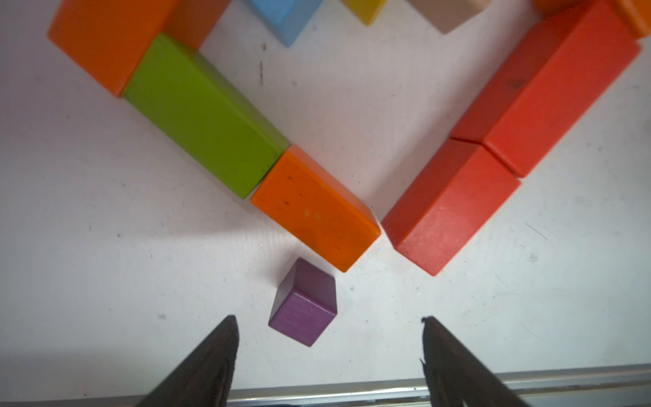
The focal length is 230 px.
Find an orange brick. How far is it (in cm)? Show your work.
Pixel: (299, 194)
Edges: (269, 171), (368, 246)
Size in pixels = √((368 - 269)² + (246 - 171)²) = 124 px
Real size ≈ 5.9 cm
Distance from the camera = focal length · real size / size in pixels = 230 · 5.9 / 124 = 10.9 cm
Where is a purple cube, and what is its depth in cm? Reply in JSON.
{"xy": [303, 310], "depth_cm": 12.5}
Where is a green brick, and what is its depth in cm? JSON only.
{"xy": [177, 89], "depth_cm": 9.0}
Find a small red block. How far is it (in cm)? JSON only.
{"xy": [464, 184], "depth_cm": 10.7}
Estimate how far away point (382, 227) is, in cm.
13.8
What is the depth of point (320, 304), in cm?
12.6
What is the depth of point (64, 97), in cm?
11.7
